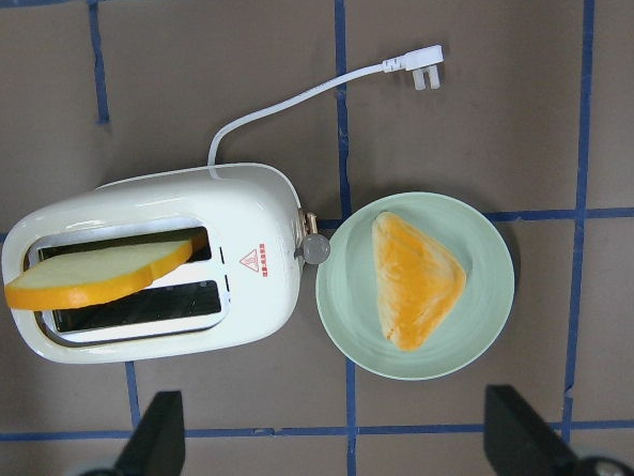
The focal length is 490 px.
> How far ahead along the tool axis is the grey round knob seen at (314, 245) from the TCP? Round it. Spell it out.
twenty-two centimetres
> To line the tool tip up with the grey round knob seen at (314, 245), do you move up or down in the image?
up
